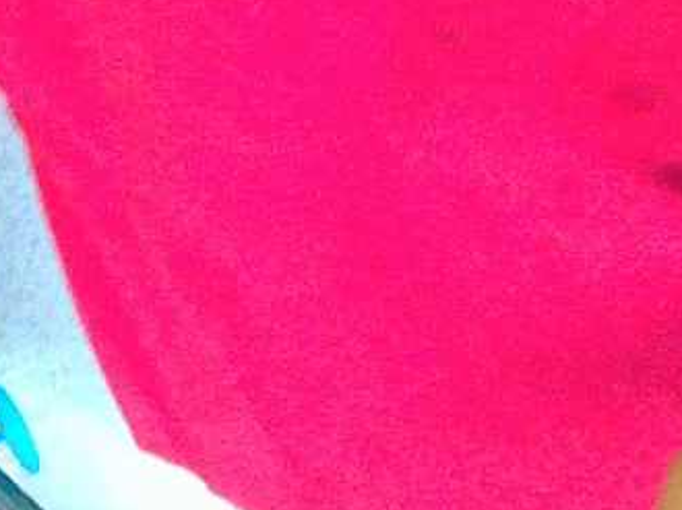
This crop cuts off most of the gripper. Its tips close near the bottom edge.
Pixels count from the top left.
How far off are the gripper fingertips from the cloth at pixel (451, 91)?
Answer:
0.068 m
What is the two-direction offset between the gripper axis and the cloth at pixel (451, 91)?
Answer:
0.031 m right / 0.031 m up
